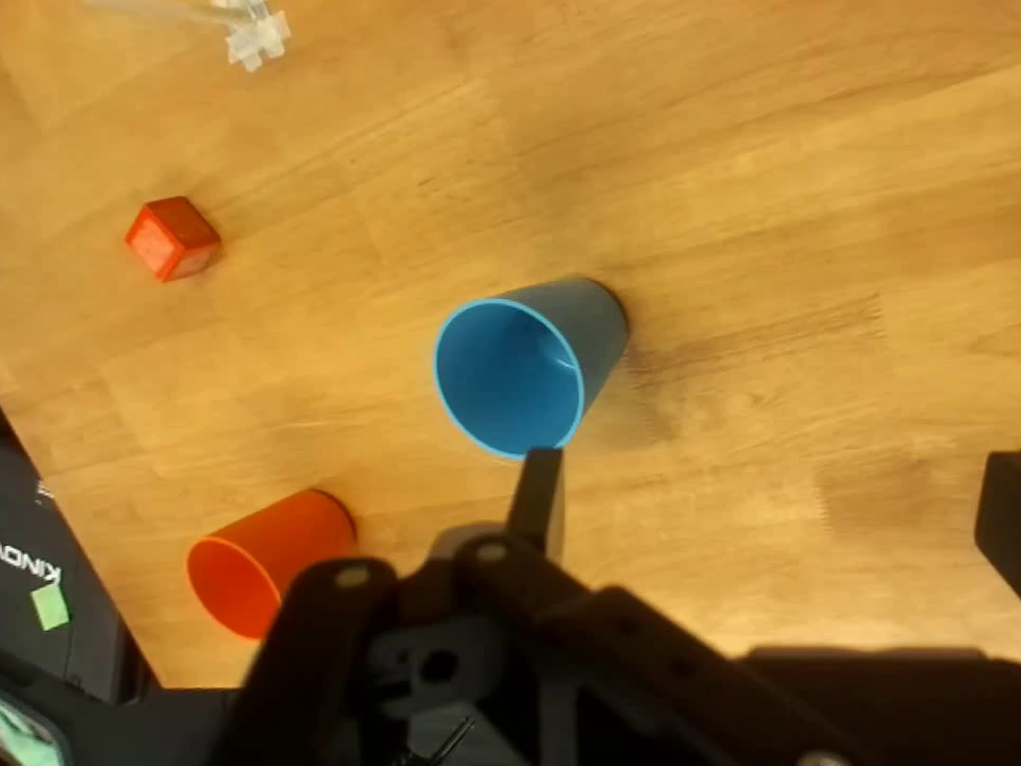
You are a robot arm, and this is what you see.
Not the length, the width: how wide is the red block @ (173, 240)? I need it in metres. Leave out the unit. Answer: 0.044
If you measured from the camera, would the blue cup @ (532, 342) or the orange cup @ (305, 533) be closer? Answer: blue cup
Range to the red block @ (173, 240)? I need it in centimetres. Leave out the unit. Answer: 46.9
